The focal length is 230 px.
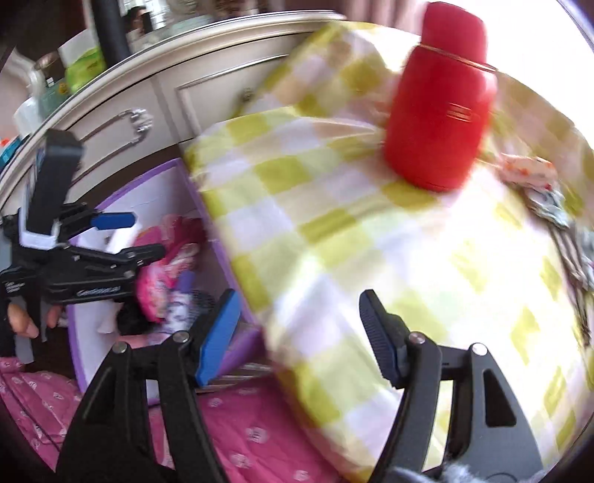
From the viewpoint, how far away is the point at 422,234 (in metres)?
0.209

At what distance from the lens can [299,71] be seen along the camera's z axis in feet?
1.017

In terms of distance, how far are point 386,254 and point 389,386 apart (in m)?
0.116

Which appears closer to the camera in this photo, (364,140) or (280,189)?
(280,189)

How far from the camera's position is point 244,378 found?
0.193m

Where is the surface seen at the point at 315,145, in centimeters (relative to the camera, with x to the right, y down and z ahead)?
(2.2, -12.0, 30.0)

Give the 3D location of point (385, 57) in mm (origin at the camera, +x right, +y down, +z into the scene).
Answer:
(144, -296, 281)

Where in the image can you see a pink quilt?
(241,435)

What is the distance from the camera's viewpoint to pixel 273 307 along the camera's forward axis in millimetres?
172

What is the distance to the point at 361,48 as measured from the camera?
28.0 centimetres

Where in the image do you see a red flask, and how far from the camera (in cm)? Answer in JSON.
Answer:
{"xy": [442, 108], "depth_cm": 17.2}

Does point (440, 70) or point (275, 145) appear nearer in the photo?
point (440, 70)

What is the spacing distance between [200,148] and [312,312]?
0.840 feet

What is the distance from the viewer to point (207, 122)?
1.183 ft

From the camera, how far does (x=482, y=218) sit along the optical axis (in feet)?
0.710

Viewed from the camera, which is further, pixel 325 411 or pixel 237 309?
pixel 325 411

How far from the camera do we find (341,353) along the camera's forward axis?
152 millimetres

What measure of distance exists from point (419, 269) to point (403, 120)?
168mm

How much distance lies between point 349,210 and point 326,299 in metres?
0.096
